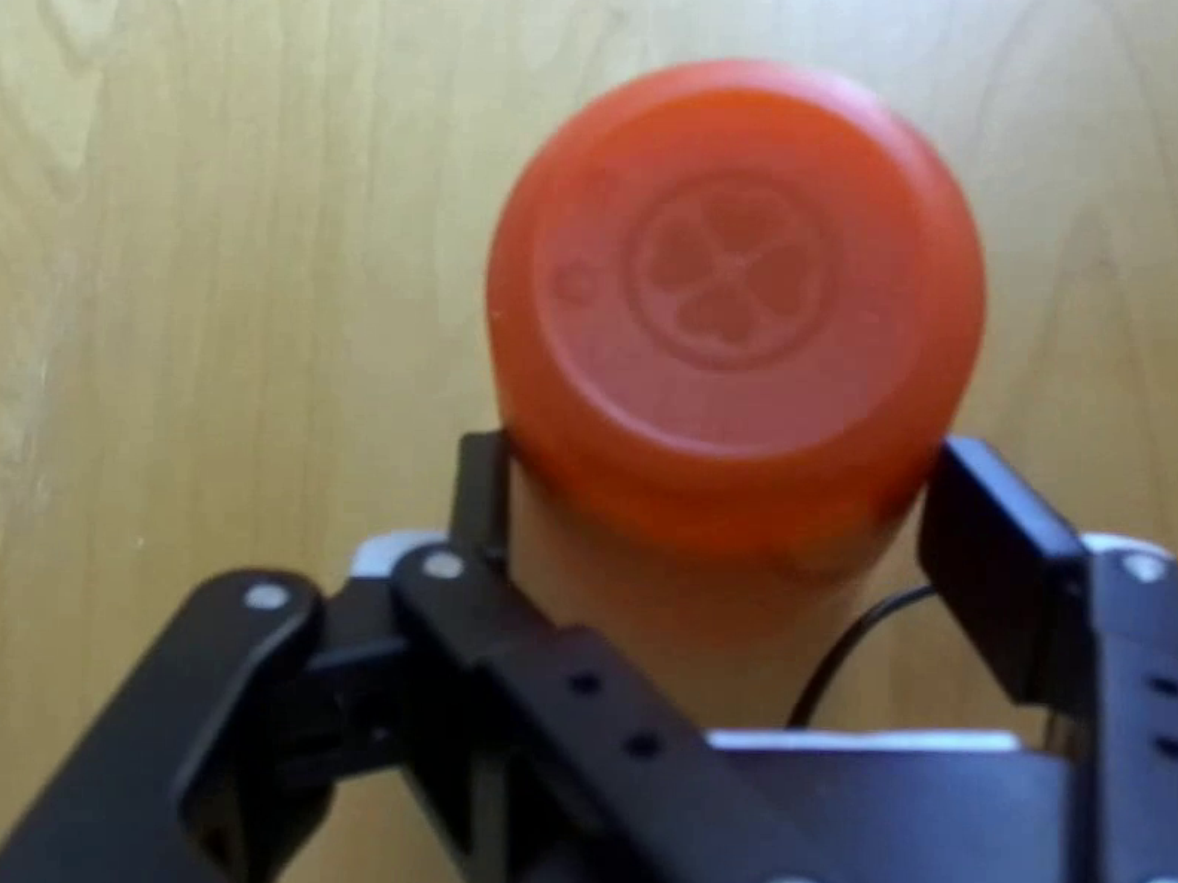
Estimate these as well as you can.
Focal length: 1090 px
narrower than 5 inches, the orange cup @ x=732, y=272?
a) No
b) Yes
b)

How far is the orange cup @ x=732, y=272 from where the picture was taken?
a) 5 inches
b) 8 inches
a)

